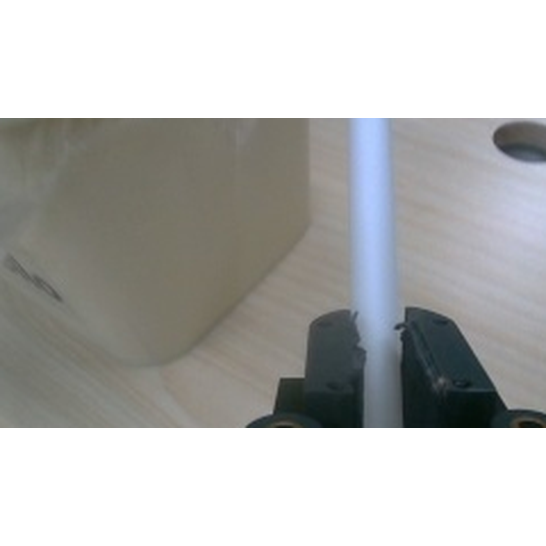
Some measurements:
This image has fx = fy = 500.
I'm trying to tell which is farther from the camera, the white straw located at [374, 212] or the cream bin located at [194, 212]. the cream bin
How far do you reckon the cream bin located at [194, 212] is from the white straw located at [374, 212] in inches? 4.1 inches
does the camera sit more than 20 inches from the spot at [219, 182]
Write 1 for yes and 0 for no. 0
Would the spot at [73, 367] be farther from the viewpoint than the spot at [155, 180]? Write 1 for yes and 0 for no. 1
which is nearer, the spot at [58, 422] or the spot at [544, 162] the spot at [58, 422]
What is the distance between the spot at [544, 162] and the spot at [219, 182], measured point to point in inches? 9.6 inches
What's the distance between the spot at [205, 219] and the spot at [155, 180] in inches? 1.4 inches
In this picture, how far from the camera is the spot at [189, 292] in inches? 8.8 inches
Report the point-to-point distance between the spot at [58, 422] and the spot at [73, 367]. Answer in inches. 1.1 inches
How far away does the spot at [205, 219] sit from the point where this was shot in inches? 8.2 inches
